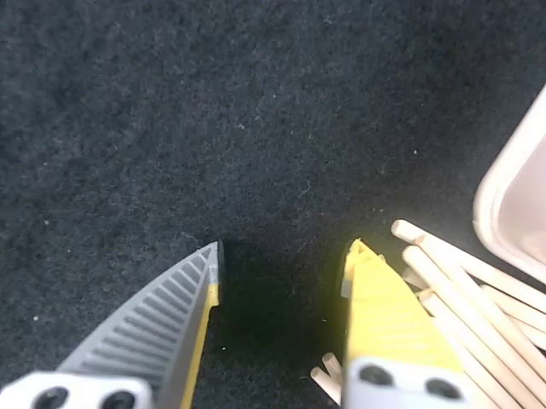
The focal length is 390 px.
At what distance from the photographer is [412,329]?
0.284ft

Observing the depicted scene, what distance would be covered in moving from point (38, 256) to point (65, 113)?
0.04 m

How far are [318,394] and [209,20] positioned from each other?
12.3 cm

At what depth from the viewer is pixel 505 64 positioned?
0.12 metres

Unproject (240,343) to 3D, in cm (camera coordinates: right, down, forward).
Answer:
(-0.8, 4.7, 12.7)

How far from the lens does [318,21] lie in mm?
109

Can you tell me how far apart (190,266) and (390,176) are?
6.6 centimetres

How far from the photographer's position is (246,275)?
0.12m

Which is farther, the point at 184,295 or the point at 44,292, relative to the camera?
the point at 44,292

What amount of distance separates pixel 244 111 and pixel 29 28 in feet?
0.20

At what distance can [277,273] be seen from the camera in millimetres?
123

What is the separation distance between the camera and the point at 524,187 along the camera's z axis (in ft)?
0.40

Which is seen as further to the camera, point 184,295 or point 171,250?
point 171,250

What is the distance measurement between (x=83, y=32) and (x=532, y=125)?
0.437 feet

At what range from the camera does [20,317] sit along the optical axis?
0.12m

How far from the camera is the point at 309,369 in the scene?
131 millimetres

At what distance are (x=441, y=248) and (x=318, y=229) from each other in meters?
0.04

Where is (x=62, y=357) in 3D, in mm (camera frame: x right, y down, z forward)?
(-63, 50, 123)

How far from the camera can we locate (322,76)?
0.11 meters

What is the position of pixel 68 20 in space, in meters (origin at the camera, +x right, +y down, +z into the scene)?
(-0.051, -0.047, 0.102)
